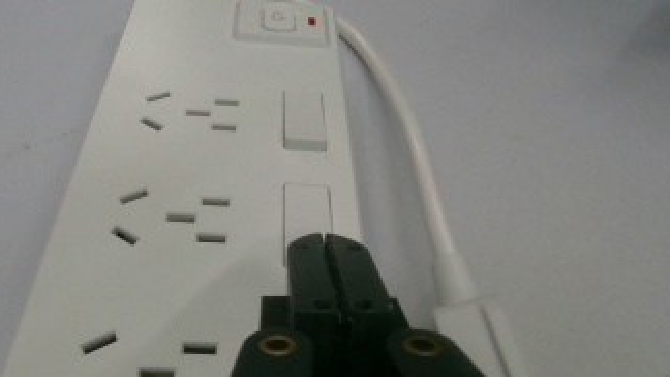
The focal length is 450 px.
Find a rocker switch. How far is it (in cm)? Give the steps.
Location: (309, 214)
Endpoints: (284, 220), (331, 220)
Apparent span = 331 - 284 = 47 px
True span ≈ 1.4 cm
Depth = focal length × true span / apparent span = 450 × 1.4 / 47 = 13.4 cm
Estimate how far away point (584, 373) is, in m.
0.135
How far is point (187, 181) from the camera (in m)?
0.132
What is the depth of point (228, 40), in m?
0.173
